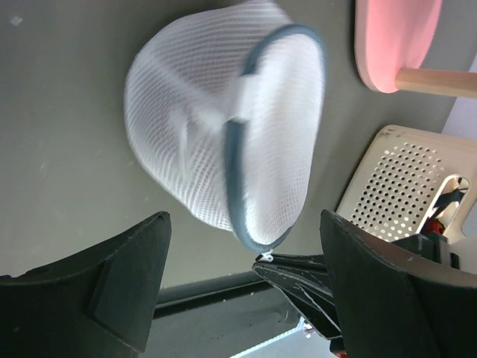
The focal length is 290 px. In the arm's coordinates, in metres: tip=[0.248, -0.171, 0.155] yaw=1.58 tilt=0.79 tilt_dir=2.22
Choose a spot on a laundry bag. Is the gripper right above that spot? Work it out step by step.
Laundry bag: pixel (226, 86)
Where the gripper would land: (213, 196)
Error right in the picture ≈ 0.015 m
Error up in the picture ≈ 0.061 m
Picture right, in the arm's axes = (cos(yaw), sin(yaw)) = (cos(1.58), sin(1.58)) = (-0.009, 1.000)
Picture up, in the arm's axes = (-sin(yaw), cos(yaw)) = (-1.000, -0.009)
Move = error right × picture right + error up × picture up = 0.015 × (-0.009, 1.000) + 0.061 × (-1.000, -0.009) = (-0.061, 0.014) m
Goal = tip + move = (0.248, -0.171) + (-0.061, 0.014) = (0.187, -0.157) m
Distance to move = √((-0.061)² + 0.014²) = 0.063 m
Lined up (within 0.02 m)? 0.063 ≥ 0.02, so no
